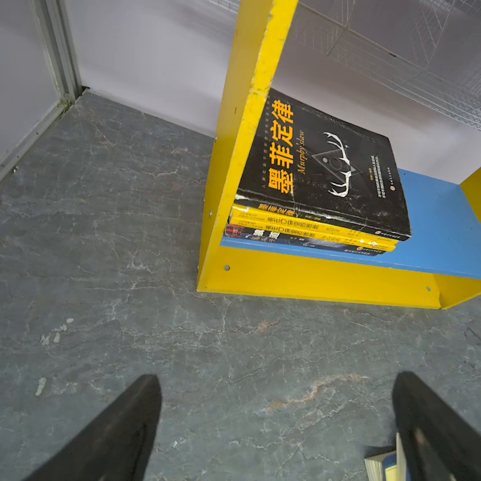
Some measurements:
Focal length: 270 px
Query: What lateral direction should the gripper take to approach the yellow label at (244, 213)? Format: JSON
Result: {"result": "left"}
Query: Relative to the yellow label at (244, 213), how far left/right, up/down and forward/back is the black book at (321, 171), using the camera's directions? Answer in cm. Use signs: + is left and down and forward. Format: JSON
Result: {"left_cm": -8.3, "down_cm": -4.7, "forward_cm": 3.9}
